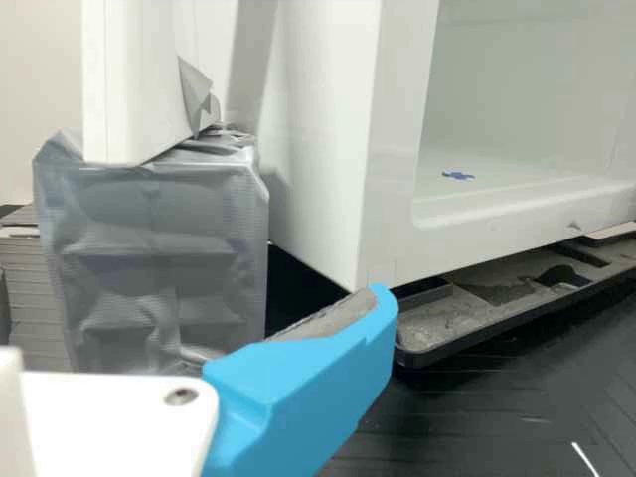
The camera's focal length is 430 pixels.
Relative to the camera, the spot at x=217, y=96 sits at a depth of 31.1 centimetres.
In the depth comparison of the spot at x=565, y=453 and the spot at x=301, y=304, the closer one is the spot at x=565, y=453.
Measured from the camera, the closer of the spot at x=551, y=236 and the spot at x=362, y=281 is the spot at x=362, y=281.
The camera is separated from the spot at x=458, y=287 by 27.6 centimetres.
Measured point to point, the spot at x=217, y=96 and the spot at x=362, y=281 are 18.1 centimetres apart.
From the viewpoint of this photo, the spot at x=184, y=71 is 20.7 centimetres away.
